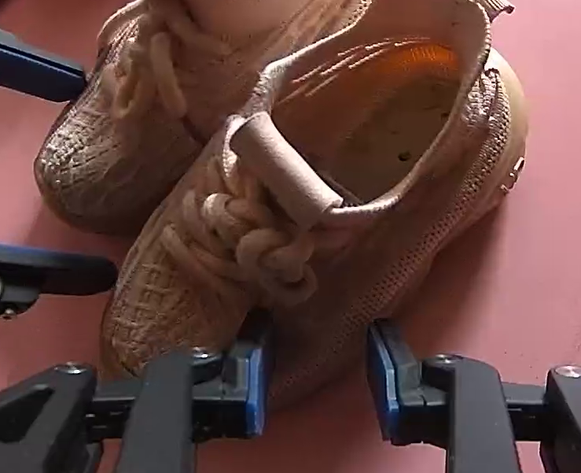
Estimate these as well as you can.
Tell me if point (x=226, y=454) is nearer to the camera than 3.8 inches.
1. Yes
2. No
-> 2.
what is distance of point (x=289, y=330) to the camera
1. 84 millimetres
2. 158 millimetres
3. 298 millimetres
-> 2.
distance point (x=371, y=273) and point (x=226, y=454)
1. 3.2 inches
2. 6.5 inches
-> 1.
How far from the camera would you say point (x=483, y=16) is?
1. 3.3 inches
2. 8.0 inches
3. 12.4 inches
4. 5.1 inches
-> 4.
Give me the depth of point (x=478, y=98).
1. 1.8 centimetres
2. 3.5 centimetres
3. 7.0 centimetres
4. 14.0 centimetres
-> 4.
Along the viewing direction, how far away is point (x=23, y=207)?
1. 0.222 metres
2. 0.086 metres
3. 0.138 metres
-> 1.
